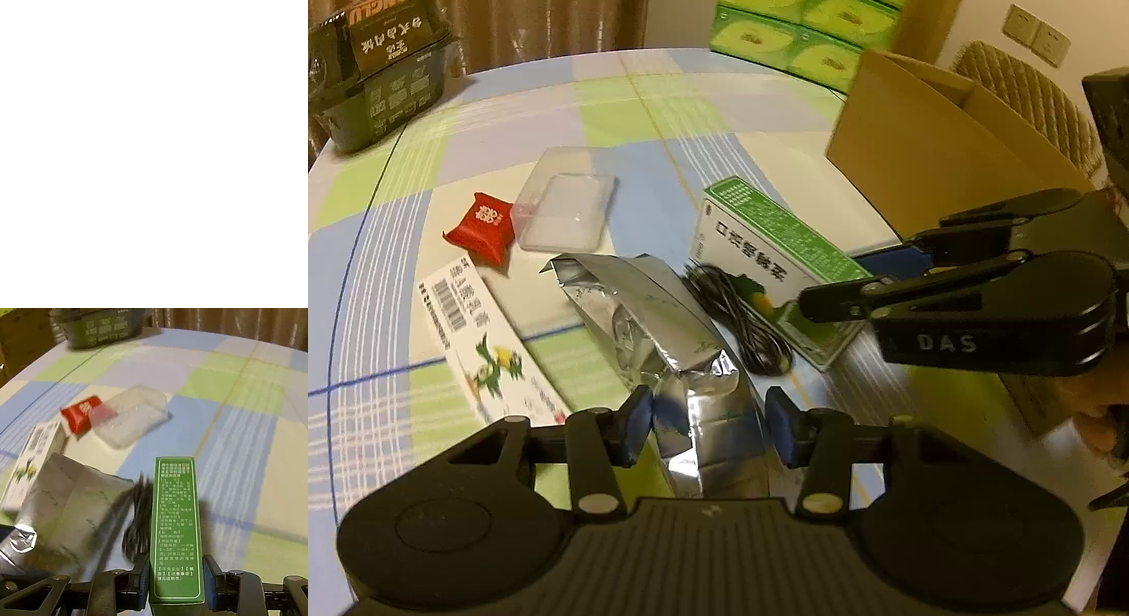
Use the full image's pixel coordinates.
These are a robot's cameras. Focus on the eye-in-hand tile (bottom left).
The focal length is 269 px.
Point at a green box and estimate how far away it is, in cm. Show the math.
Position in the image: (175, 521)
Opposite edges: (151, 541), (200, 541)
Span in the image = 200 - 151 = 49 px
True span ≈ 2.3 cm
Depth = focal length · true span / span in the image = 269 · 2.3 / 49 = 12.6 cm
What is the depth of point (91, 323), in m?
0.414
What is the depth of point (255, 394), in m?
0.343
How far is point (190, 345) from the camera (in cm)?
45.2
